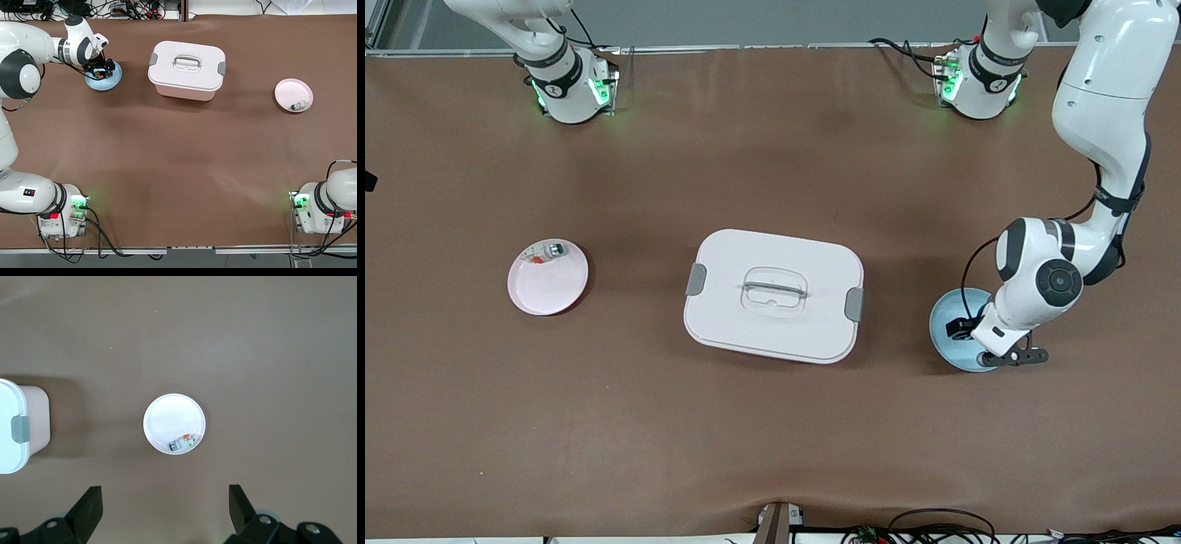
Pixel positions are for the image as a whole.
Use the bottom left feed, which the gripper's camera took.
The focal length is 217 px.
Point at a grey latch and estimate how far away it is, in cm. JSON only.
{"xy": [20, 430], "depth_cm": 51.4}
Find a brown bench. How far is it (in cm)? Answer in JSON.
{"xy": [268, 348], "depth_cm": 61.9}
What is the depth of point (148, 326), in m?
0.622
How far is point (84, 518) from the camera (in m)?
0.121
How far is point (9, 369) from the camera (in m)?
0.653
